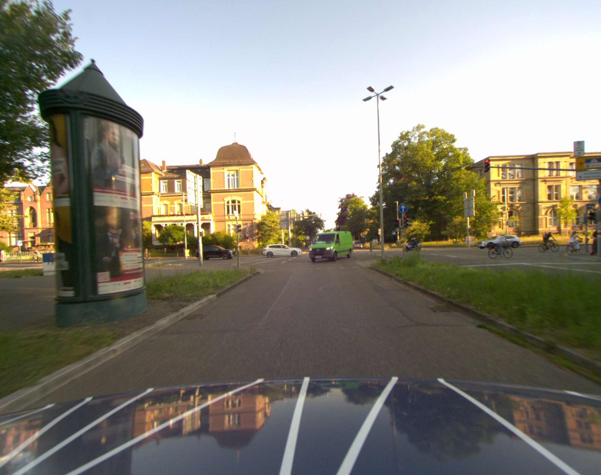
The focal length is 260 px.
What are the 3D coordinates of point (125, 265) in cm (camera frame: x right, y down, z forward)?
(-360, 59, 543)

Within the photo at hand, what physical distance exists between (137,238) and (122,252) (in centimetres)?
66

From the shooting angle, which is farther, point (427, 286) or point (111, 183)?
point (427, 286)

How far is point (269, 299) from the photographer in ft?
26.1

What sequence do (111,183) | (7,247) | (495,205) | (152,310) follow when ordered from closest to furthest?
1. (111,183)
2. (152,310)
3. (495,205)
4. (7,247)

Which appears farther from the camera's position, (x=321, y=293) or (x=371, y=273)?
(x=371, y=273)

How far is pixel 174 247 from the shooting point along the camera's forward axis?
43.7 meters

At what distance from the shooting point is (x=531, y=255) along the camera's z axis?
20.8 metres

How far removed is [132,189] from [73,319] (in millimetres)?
2771

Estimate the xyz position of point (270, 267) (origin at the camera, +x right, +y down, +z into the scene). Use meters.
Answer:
(-2.04, 2.07, 17.98)

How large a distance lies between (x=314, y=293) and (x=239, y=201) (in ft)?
125

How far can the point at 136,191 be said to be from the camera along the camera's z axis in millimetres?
6115

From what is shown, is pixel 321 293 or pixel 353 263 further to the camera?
pixel 353 263

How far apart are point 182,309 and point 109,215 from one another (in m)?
2.79

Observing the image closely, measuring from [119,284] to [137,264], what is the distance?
0.68m

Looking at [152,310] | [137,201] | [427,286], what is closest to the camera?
[137,201]

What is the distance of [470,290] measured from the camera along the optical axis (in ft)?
20.3

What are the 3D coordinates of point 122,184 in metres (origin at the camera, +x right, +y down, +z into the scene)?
(-3.66, -1.08, 5.53)

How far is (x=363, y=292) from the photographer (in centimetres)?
847

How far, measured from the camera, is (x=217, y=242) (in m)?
42.6

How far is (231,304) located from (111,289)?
9.98 ft

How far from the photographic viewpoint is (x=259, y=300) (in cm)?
782

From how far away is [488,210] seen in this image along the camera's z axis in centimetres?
4167
